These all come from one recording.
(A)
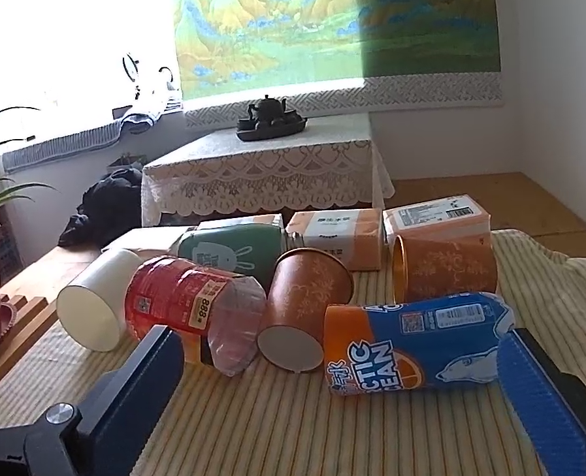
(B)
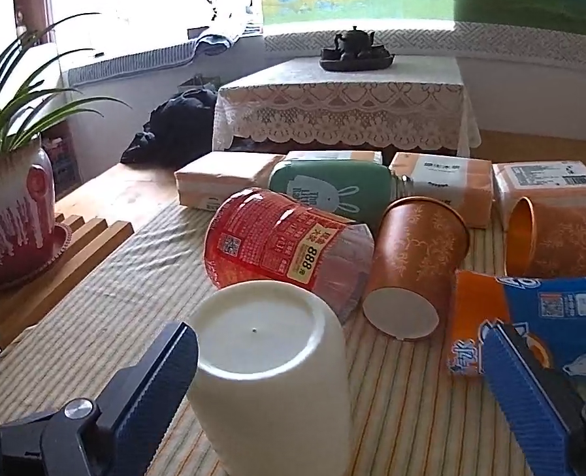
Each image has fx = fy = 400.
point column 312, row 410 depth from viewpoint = 0.14 metres
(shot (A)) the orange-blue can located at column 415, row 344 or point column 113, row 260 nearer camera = the orange-blue can located at column 415, row 344
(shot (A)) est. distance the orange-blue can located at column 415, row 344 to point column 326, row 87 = 1.60 metres
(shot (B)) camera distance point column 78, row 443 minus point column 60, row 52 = -2.05 metres
